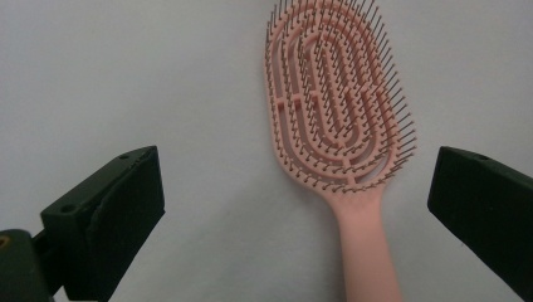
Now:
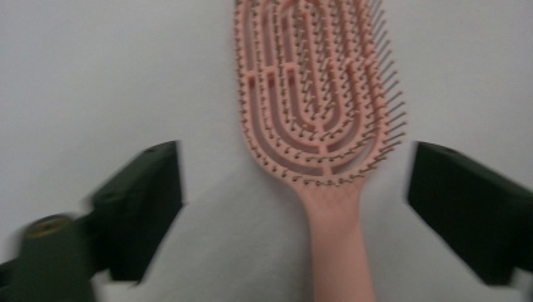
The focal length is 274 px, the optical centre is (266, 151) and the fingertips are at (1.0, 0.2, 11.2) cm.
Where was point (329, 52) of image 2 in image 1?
[347, 82]
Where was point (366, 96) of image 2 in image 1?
[379, 117]
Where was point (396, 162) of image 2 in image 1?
[410, 172]
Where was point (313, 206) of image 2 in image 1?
[341, 211]
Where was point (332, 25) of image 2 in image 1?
[348, 59]
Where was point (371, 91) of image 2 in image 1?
[383, 113]
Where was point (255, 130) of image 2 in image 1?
[286, 147]
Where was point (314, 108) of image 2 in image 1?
[337, 129]
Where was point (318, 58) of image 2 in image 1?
[338, 87]
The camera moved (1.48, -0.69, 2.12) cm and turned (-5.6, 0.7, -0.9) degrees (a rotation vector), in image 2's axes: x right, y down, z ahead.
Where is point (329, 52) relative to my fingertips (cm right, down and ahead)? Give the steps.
Same point in image 1: (347, 82)
Lens distortion: small
Without the rotation = (347, 82) rotated by (5.6, -0.7, 0.9) degrees = (347, 54)
Disparity in x = 347 − 329 = 18 px
Pixels from centre = 347 − 266 = 81 px
Depth = (focal length × move right − pixels from centre × move ahead) ÷ disparity = (274 × 1.48 − 81 × 2.12) ÷ 18 = (405.52 − 171.72) ÷ 18 = 233.8 ÷ 18 = 13.0 cm
Right of the camera = (x − centre x) × depth ÷ focal length = (329 − 266) × 13.0 ÷ 274 = 3.0 cm
Down from the camera = (y − centre y) × depth ÷ focal length = (52 − 151) × 13.0 ÷ 274 = -4.7 cm
Offset = (right, down, depth) − fingertips = (3.0, -4.7, 13.0) − (1.0, 0.2, 11.2) = (2.0, -4.9, 1.8) cm
If I closed now, would that point be between the fingertips? no
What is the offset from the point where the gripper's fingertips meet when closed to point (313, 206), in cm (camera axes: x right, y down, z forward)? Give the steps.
Same point in image 1: (341, 211)
Lens distortion: small
Without the rotation = (341, 211) rotated by (5.6, -0.7, 0.9) degrees = (335, 184)
Disparity in x = 335 − 313 = 22 px
Pixels from centre = 335 − 266 = 69 px
Depth = (focal length × move right − pixels from centre × move ahead) ÷ disparity = (274 × 1.48 − 69 × 2.12) ÷ 22 = (405.52 − 146.28) ÷ 22 = 259.24 ÷ 22 = 11.8 cm
Right of the camera = (x − centre x) × depth ÷ focal length = (313 − 266) × 11.8 ÷ 274 = 2.0 cm
Down from the camera = (y − centre y) × depth ÷ focal length = (206 − 151) × 11.8 ÷ 274 = 2.4 cm
Offset = (right, down, depth) − fingertips = (2.0, 2.4, 11.8) − (1.0, 0.2, 11.2) = (1.0, 2.2, 0.6) cm
If I closed now, would that point be between the fingertips? no
